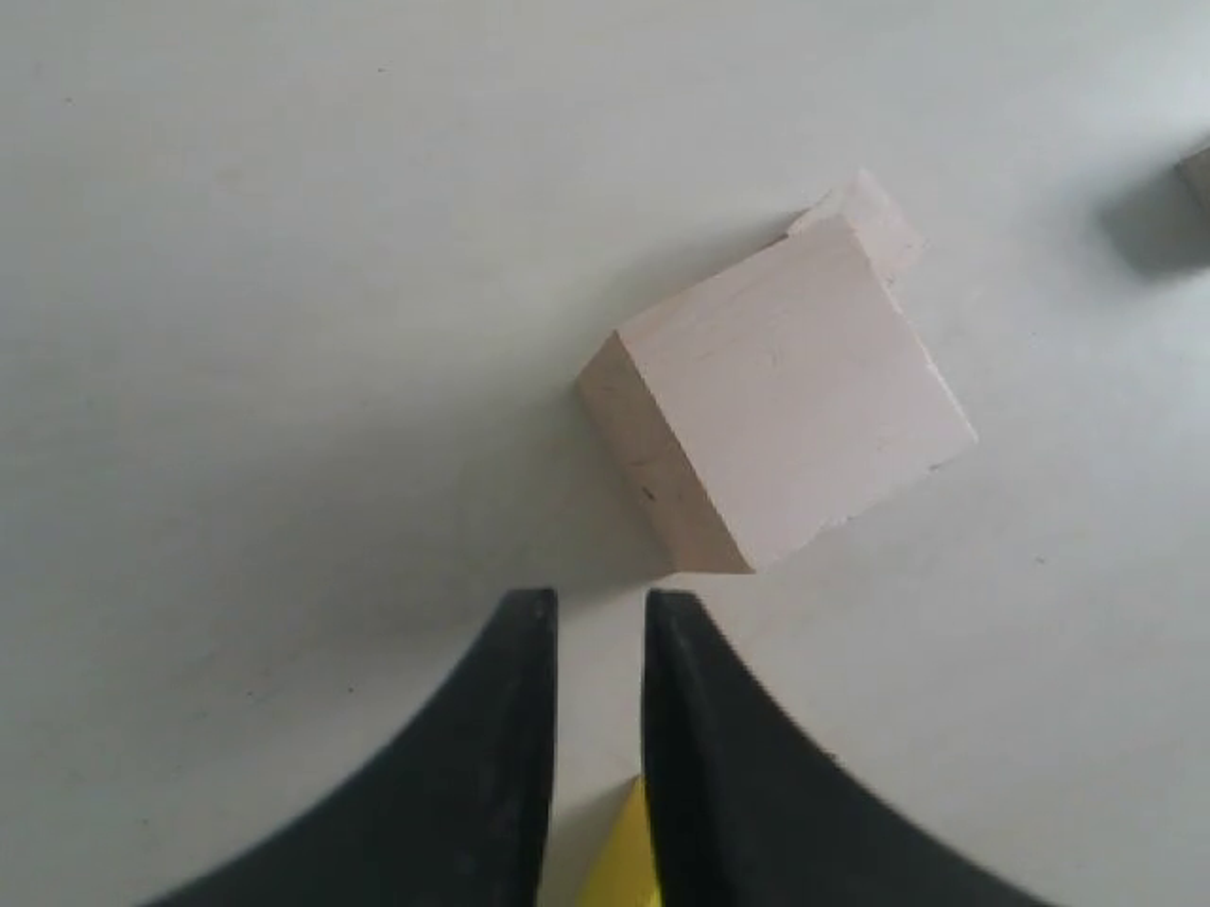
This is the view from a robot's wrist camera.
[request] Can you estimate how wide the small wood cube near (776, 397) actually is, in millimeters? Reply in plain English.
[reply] The width across the small wood cube near (776, 397) works out to 99 mm.
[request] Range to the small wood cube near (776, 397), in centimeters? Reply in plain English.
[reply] The small wood cube near (776, 397) is at a depth of 25.9 cm.
